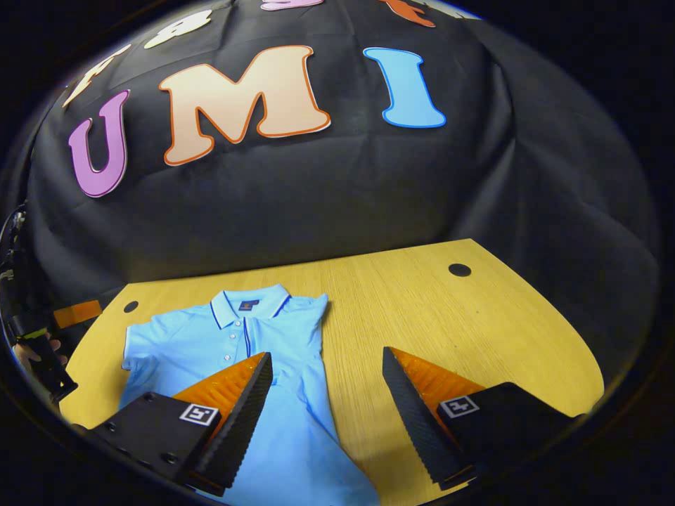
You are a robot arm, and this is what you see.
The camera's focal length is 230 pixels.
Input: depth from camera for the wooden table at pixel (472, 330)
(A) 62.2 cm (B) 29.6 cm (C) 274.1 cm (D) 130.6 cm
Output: (B)
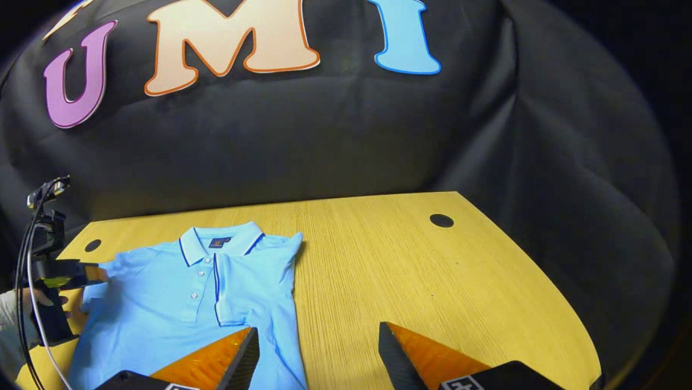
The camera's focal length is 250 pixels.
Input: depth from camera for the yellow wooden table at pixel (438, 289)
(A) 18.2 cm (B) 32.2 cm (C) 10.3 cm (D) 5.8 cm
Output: (B)
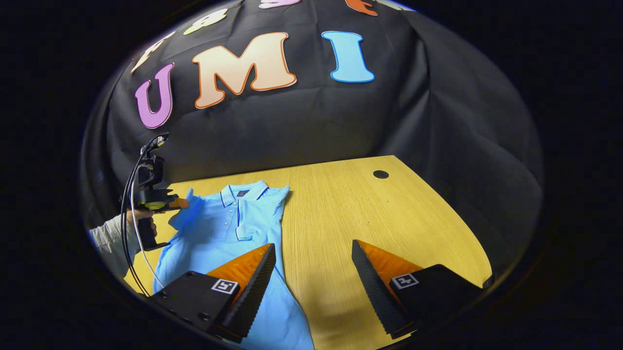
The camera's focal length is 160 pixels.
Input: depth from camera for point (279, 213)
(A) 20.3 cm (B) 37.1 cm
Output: (B)
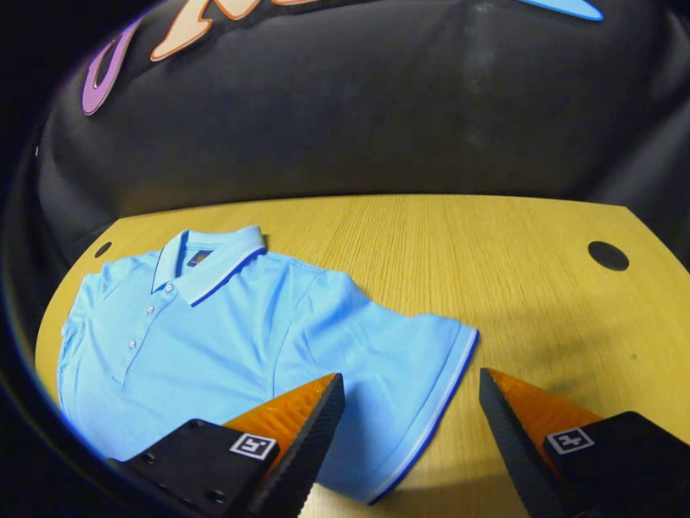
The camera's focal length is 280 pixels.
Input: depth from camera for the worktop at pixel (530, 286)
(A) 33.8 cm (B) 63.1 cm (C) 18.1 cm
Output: (C)
